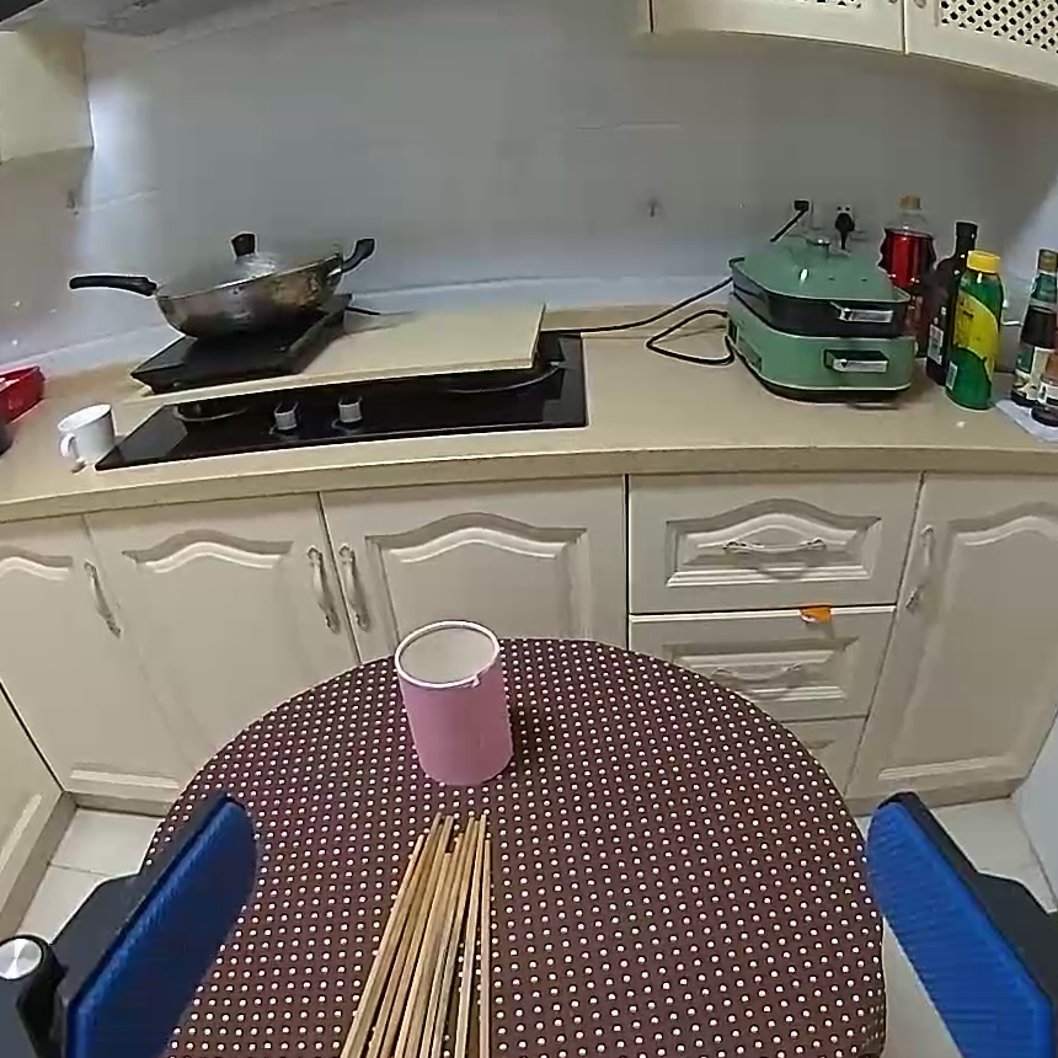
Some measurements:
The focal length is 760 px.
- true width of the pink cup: 7.7 cm.
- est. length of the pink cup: 13.2 cm.
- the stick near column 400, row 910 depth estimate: 49.1 cm.
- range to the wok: 99.1 cm.
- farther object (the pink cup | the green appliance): The green appliance.
